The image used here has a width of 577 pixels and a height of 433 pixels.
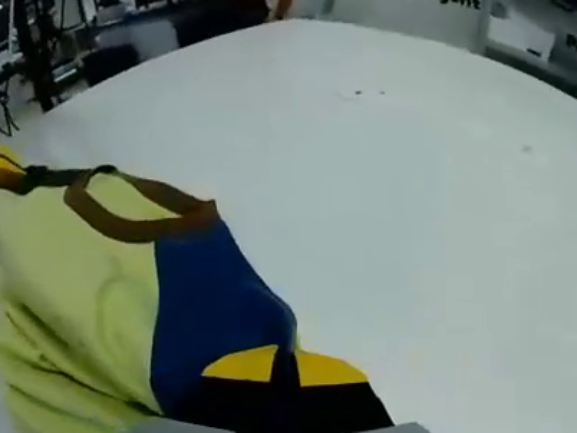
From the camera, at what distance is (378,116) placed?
319 millimetres

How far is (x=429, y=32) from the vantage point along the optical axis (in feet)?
6.218

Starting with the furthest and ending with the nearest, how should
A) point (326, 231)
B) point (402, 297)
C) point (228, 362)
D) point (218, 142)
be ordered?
point (218, 142) → point (326, 231) → point (402, 297) → point (228, 362)

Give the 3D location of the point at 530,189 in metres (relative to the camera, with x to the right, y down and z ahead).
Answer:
(0.240, -0.025, 0.230)

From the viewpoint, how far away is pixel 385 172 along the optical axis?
0.244 m

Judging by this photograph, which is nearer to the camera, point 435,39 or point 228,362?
point 228,362

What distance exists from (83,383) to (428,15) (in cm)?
267.5

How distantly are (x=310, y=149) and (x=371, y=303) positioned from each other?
0.155m

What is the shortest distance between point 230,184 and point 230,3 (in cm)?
222.5

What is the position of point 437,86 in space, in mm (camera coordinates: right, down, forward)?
(237, -204, 408)

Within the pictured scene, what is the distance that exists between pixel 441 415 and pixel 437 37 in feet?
8.490

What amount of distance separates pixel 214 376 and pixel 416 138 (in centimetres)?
28.6

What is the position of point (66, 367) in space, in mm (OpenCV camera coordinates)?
(-106, 75, 104)

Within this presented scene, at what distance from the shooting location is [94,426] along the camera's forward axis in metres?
0.095

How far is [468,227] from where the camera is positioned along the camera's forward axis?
0.198 meters

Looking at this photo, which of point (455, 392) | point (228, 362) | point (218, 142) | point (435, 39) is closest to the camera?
point (228, 362)

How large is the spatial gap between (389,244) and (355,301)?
0.163ft

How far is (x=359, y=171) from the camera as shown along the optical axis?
24.4cm

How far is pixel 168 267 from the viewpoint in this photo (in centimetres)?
15.4

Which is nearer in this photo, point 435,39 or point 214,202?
point 214,202

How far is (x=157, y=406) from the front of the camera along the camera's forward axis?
101mm

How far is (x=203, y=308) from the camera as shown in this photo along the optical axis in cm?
13.9
